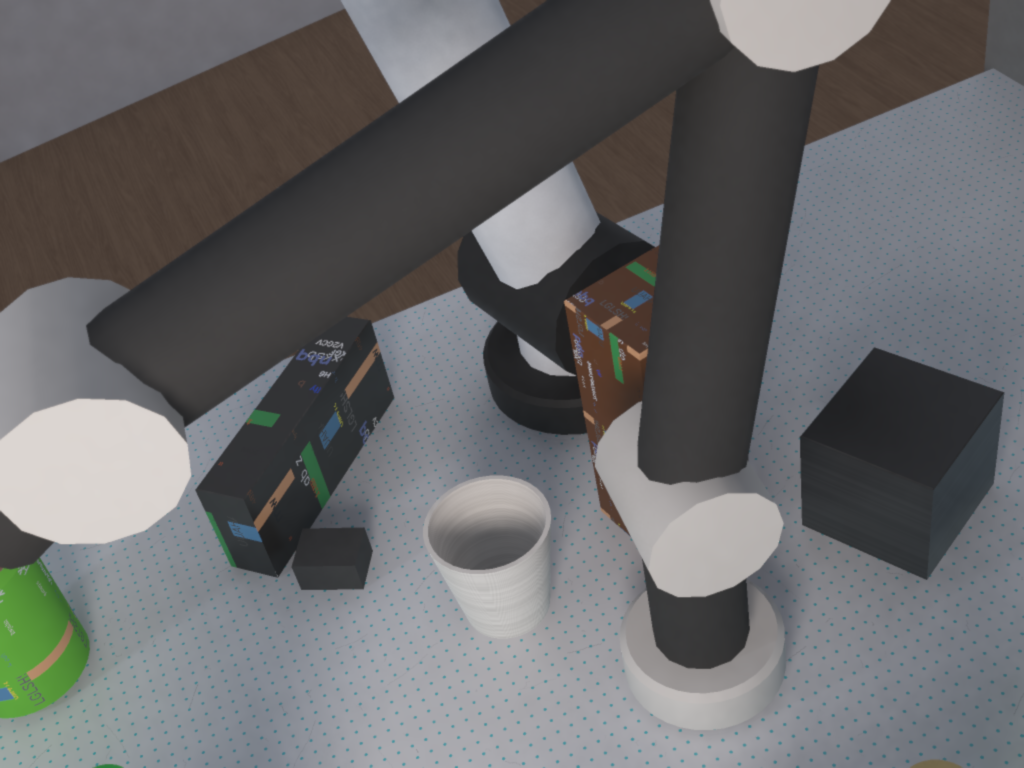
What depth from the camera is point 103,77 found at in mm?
3225

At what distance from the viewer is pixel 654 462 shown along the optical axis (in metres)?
0.67

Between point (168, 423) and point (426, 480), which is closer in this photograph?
point (168, 423)

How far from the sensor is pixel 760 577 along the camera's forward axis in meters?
0.85

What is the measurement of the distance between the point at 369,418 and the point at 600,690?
0.971 ft

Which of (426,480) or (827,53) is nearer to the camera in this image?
(827,53)

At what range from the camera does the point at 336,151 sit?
510 mm

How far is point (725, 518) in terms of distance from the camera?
2.173 feet

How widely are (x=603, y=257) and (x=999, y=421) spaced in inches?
10.63

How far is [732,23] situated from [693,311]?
0.15 meters

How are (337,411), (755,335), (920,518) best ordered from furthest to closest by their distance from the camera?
(337,411)
(920,518)
(755,335)

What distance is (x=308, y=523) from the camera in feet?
3.07

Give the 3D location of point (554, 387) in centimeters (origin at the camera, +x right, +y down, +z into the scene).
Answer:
(3.0, 0.3, 95.5)

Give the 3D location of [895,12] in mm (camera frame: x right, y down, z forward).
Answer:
(869, -842, 3024)

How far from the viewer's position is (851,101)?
2787mm

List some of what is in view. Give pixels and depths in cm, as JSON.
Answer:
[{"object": "cup", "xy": [491, 540], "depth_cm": 86.4}]

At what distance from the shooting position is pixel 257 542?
888mm

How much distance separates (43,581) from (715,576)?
1.385 feet
